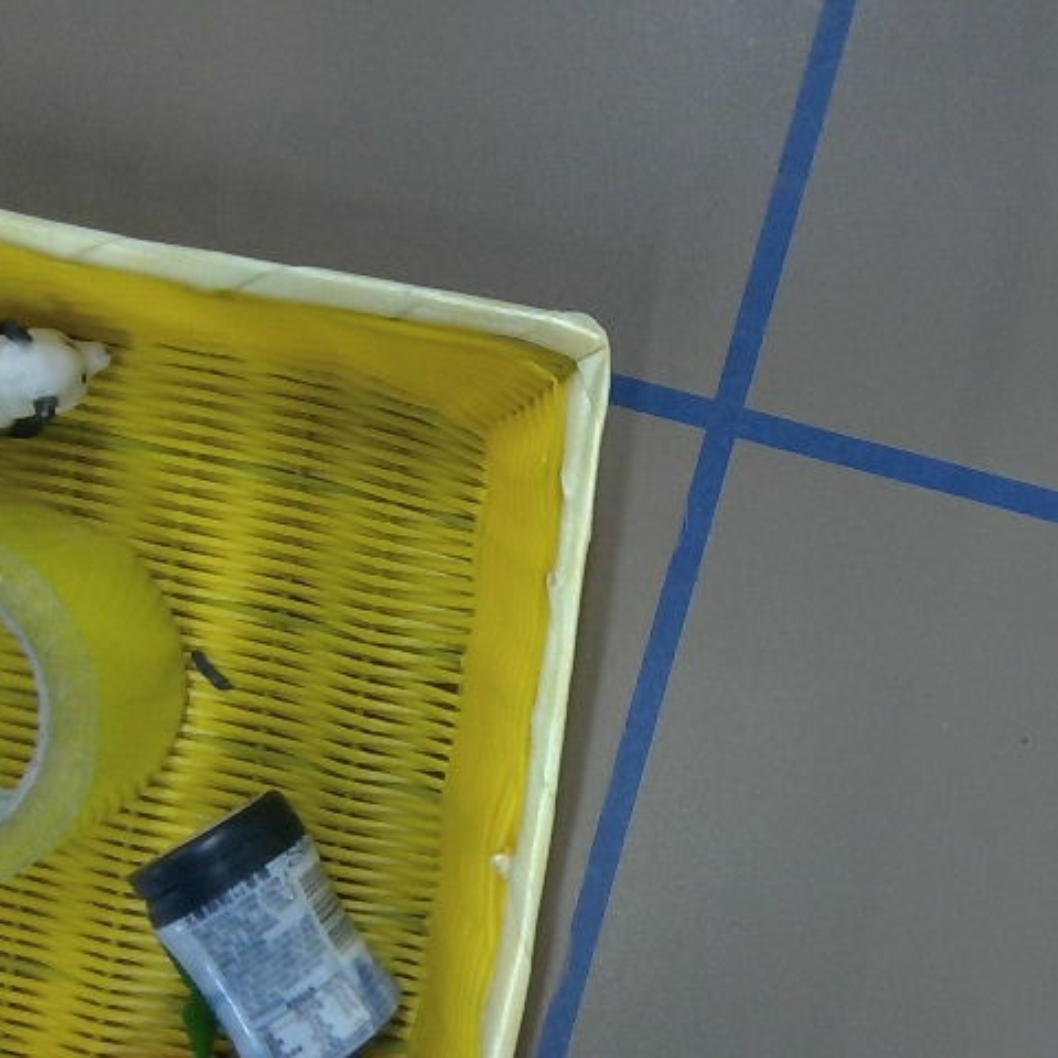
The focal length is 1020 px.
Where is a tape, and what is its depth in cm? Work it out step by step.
Position in the image: (71, 594)
Edges: (76, 521), (76, 832)
Apparent span = 832 - 521 = 311 px
Actual span ≈ 9.4 cm
Distance from the camera = focal length × actual span / apparent span = 1020 × 9.4 / 311 = 30.8 cm
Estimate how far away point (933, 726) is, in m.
0.340
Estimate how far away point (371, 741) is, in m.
0.328
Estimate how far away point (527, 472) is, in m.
0.281
